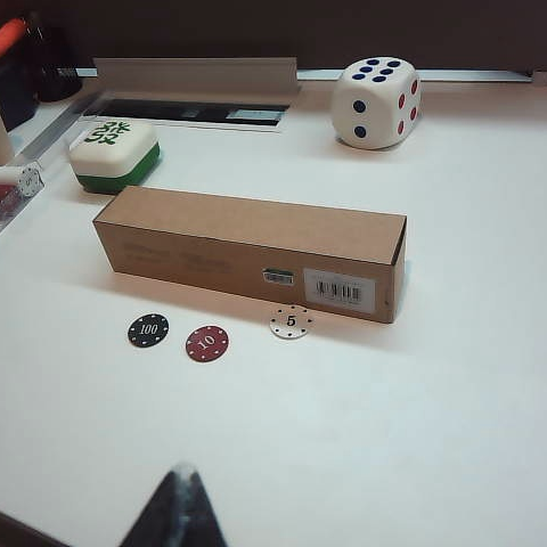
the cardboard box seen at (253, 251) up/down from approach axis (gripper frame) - Down: 137 millimeters
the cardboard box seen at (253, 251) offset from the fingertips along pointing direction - 330 millimeters
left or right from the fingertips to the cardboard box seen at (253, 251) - Right
